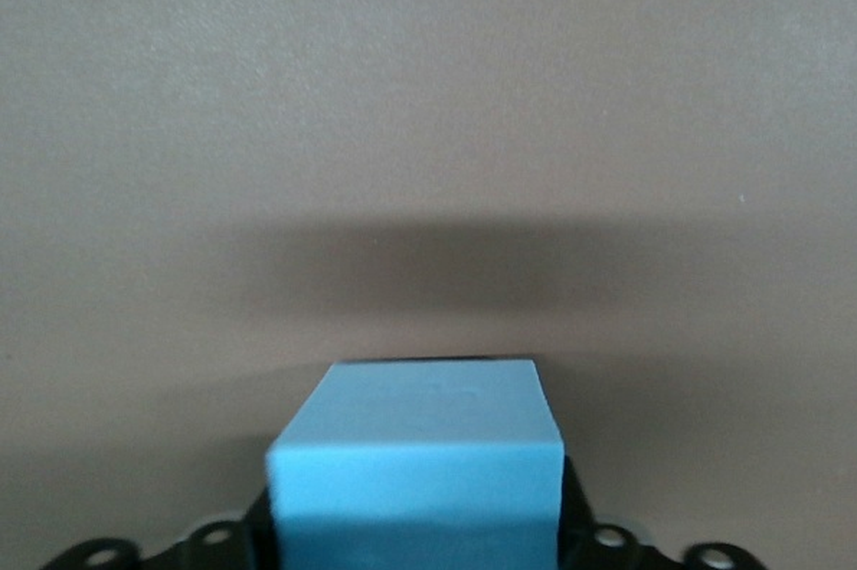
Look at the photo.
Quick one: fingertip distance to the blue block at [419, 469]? The gap is 5.2 centimeters.
